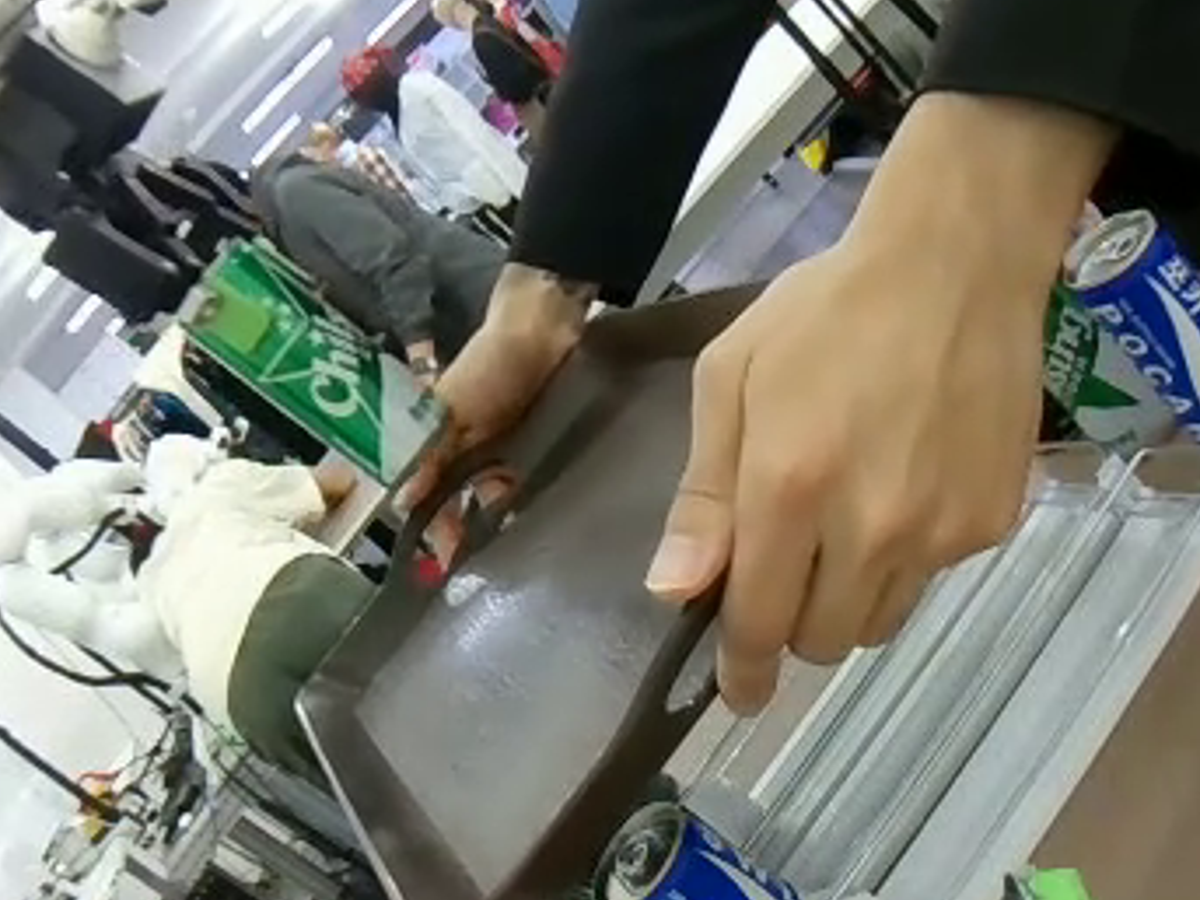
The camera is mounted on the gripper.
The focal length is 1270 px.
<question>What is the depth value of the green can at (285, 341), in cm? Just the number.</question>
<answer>53.8</answer>
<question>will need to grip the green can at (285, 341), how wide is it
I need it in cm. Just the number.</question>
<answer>5.1</answer>
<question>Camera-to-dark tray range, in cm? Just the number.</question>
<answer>56.2</answer>
